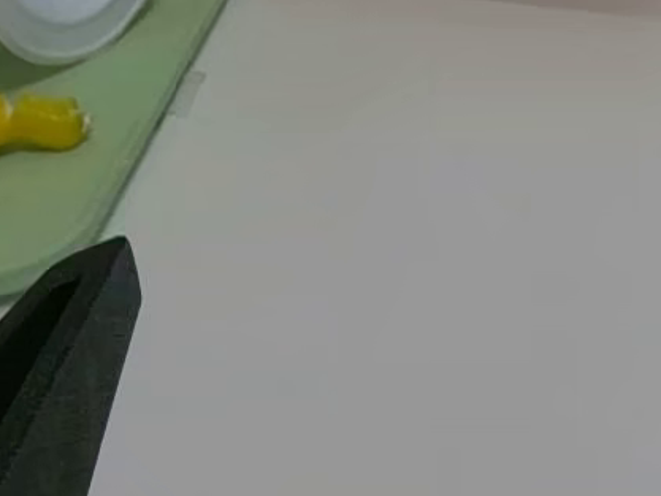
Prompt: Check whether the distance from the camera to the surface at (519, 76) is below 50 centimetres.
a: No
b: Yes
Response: b: Yes

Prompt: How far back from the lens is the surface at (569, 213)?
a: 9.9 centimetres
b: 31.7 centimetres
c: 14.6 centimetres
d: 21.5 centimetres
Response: b: 31.7 centimetres

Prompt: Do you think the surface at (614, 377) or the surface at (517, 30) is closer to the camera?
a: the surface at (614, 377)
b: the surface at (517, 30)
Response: a: the surface at (614, 377)

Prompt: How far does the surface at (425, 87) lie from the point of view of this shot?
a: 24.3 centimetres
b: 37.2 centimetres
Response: b: 37.2 centimetres

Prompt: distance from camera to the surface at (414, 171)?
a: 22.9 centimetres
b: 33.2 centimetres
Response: b: 33.2 centimetres

